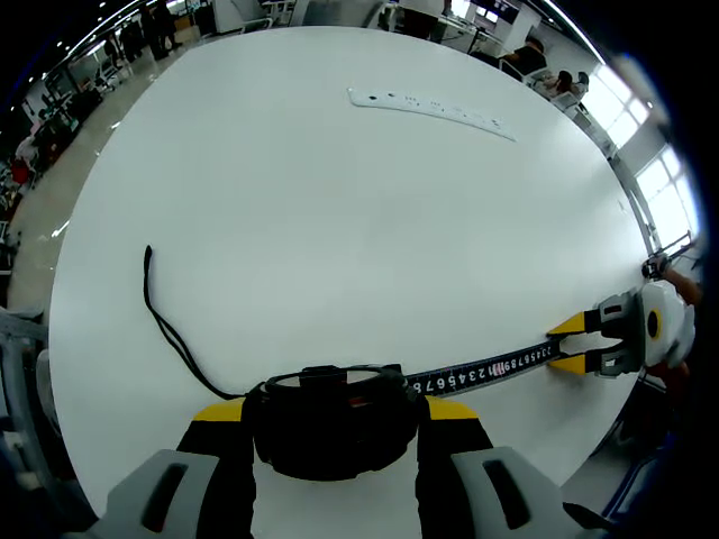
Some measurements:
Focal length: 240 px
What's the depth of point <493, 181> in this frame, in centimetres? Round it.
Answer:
~24 centimetres.
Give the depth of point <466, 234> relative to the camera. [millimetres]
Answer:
~210 millimetres.
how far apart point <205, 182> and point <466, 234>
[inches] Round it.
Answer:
~11 inches.
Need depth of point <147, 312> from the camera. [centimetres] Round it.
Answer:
~17 centimetres.
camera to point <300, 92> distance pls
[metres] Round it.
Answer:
~0.26 metres.
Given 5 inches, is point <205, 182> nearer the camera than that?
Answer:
No.
